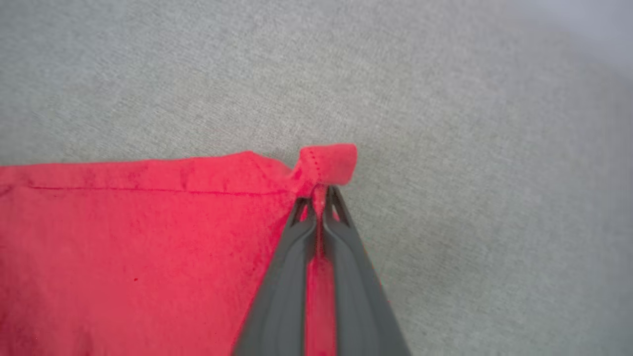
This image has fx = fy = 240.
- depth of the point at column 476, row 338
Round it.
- The depth is 16 cm.
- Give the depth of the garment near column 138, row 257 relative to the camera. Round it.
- Somewhere near 14 cm.
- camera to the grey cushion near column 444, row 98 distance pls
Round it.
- Somewhere near 18 cm.
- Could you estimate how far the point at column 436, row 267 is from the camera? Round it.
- Roughly 16 cm from the viewpoint.
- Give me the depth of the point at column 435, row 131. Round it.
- Its depth is about 17 cm.
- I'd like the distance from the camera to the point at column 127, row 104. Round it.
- 16 cm.
